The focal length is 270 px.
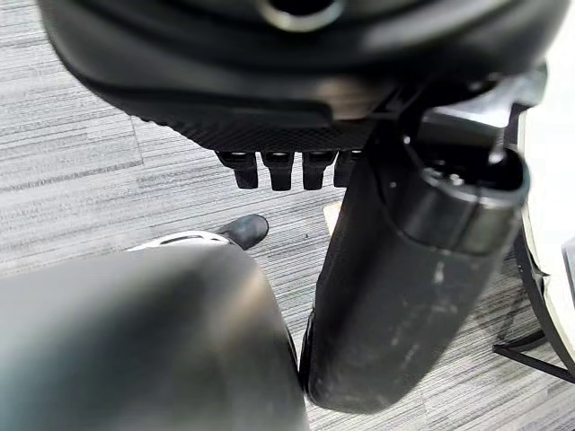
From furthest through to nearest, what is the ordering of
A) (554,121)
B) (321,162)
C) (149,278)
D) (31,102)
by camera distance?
1. (31,102)
2. (554,121)
3. (321,162)
4. (149,278)

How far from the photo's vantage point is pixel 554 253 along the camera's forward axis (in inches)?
12.18

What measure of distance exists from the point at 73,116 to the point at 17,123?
3.95 inches

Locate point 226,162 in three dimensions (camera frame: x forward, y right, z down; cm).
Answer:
(11.3, -3.1, -2.7)

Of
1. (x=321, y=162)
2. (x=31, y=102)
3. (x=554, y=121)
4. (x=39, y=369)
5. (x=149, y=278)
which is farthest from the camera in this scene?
(x=31, y=102)

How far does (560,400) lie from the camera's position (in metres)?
0.77

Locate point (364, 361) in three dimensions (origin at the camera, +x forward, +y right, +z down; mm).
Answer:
(65, 15, 31)

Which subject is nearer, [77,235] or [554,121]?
[554,121]

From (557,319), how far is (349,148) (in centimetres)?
41.8

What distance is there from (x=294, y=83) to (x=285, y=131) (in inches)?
0.89

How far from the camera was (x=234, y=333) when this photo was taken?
7.7cm

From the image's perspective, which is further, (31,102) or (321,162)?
(31,102)

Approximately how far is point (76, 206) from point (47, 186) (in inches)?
2.58

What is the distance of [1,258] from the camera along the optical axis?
506mm

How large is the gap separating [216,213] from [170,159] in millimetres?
147

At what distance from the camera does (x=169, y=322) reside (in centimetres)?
6.9

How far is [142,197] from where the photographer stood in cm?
55.9

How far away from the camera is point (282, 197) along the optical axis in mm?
615

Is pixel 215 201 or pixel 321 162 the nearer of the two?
pixel 321 162

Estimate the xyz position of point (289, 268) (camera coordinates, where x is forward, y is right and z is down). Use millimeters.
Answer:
(611, -27, 91)

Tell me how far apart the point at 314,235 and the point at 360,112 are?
574 millimetres

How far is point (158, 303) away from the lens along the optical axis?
73 millimetres

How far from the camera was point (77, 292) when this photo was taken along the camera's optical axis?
7.3 centimetres
